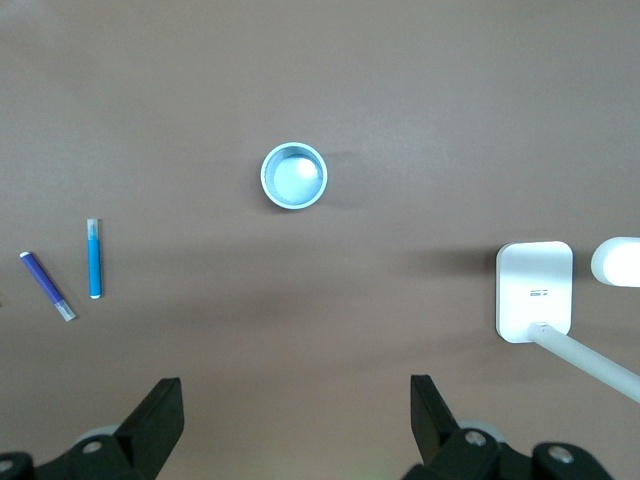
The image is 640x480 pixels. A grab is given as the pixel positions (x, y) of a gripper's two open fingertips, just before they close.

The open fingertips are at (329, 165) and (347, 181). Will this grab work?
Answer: No

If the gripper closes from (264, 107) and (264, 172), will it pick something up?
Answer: No

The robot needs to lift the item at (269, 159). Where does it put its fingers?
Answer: [[274, 207], [278, 144]]

